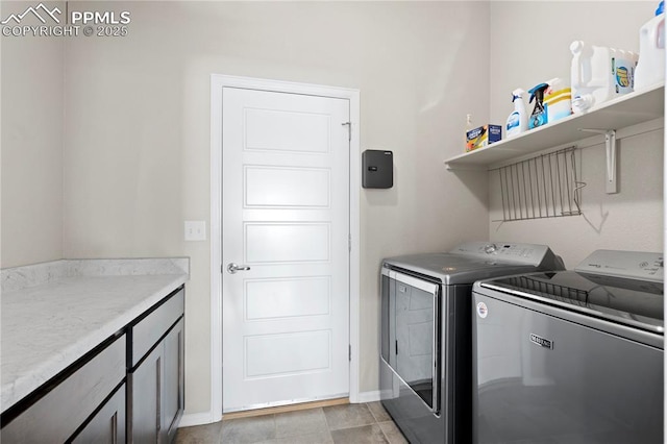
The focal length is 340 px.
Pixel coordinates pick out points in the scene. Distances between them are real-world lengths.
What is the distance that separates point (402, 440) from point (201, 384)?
3.95ft

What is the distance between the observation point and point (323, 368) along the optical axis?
87.6 inches

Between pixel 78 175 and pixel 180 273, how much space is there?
782 millimetres

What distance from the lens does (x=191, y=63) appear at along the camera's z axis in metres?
2.02

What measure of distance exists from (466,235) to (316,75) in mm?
1530

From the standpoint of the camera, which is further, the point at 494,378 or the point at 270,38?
the point at 270,38

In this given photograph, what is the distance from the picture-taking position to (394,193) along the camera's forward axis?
7.62 ft

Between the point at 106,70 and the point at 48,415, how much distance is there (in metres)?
1.90

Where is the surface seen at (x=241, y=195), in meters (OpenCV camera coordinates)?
(-0.57, -0.16, 2.09)

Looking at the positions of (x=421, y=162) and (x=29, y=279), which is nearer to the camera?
(x=29, y=279)

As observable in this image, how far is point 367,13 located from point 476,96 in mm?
981

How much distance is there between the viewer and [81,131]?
1.89m

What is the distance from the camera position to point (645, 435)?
81 centimetres

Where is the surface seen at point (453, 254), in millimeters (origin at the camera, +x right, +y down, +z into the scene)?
(789, 215, 2211)

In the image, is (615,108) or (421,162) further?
(421,162)

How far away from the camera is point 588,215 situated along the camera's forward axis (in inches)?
69.3

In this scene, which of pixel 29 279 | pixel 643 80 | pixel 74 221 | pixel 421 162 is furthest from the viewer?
pixel 421 162

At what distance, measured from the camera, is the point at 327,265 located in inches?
87.7

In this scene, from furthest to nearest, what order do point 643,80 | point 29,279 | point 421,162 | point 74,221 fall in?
point 421,162 > point 74,221 > point 29,279 > point 643,80

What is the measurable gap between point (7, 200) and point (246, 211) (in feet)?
3.53

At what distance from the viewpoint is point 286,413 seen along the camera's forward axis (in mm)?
2123

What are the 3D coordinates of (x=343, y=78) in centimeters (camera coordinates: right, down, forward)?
(7, -96, 225)

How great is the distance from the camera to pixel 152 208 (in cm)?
196
